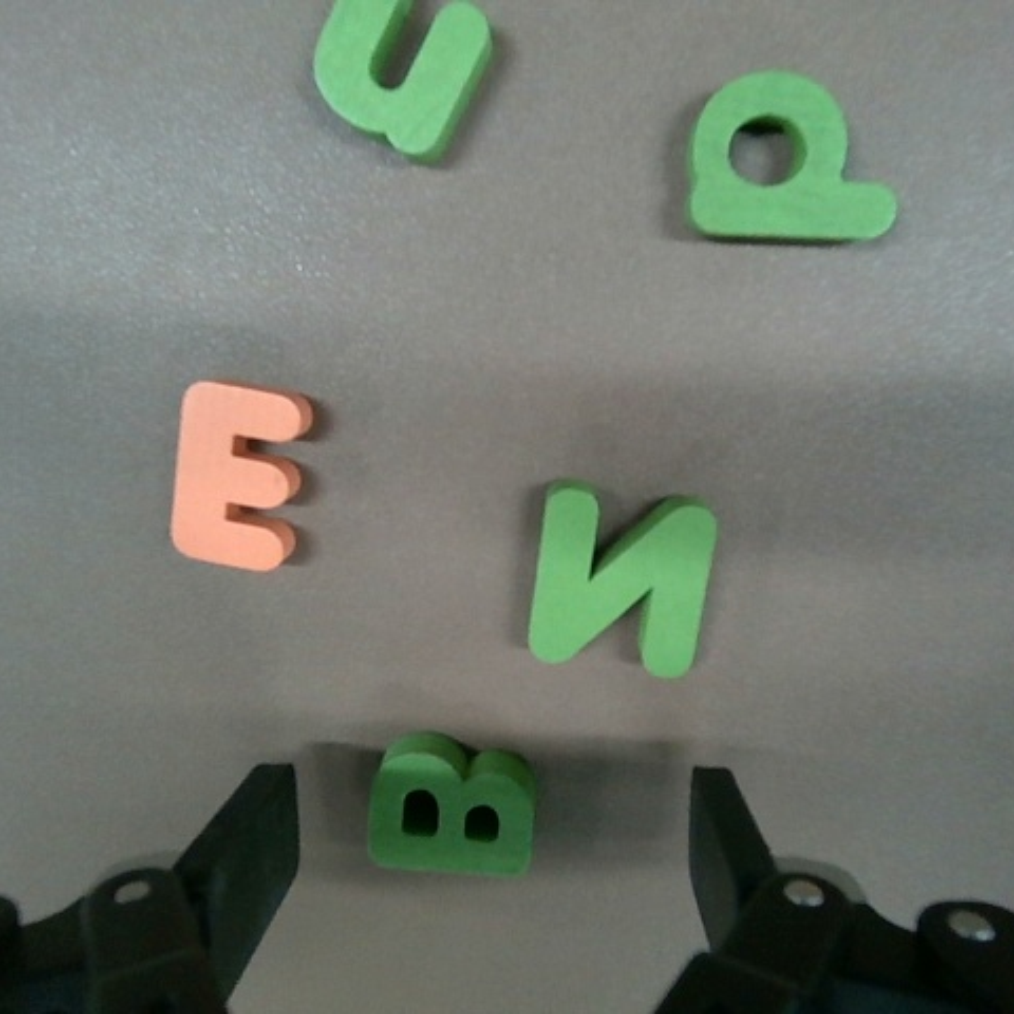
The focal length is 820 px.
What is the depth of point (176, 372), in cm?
14.5
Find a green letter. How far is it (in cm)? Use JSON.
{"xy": [660, 560], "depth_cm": 14.1}
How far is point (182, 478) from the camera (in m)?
0.141
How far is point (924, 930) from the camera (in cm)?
10.1
